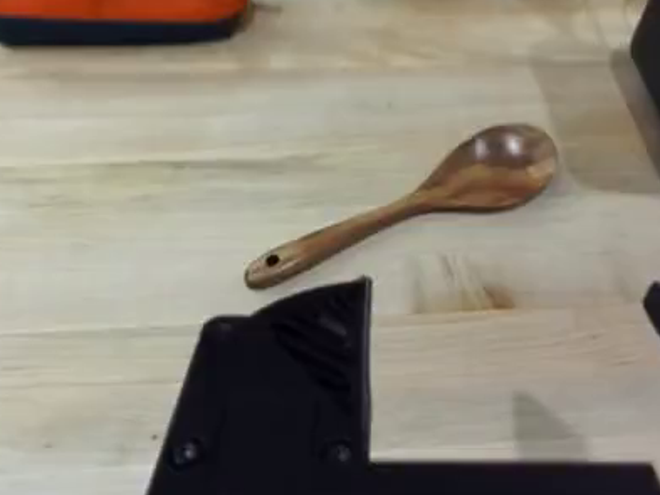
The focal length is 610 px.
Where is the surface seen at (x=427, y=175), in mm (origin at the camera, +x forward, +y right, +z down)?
(483, 78, -58)

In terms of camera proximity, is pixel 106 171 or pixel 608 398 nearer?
pixel 608 398

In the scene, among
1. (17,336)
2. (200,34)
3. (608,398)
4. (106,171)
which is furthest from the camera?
(200,34)

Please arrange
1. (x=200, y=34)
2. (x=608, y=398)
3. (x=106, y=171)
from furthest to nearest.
(x=200, y=34) > (x=106, y=171) > (x=608, y=398)

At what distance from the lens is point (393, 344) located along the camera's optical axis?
16.72 inches

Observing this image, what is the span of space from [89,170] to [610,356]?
1.363 feet

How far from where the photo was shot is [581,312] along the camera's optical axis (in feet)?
1.407

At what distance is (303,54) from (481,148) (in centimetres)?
18.0

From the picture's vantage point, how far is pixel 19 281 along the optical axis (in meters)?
0.456

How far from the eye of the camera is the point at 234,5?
1.727 feet

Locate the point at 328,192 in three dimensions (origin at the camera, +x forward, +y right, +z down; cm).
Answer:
(47.9, -0.1, -4.3)

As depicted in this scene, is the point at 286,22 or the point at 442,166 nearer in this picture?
the point at 442,166

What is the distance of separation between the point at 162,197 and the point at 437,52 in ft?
0.875

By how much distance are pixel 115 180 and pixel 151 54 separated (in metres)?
0.129

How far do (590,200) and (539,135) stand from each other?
0.065 m

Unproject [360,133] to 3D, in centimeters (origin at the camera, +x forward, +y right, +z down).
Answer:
(50.2, 2.6, -9.4)

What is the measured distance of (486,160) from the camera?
18.85 inches

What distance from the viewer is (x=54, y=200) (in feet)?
1.590

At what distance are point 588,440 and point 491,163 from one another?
21.6 cm

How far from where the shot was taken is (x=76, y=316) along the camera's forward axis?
44.3cm

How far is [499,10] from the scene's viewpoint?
556 mm

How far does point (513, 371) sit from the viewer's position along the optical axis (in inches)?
16.29

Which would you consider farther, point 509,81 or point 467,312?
point 509,81
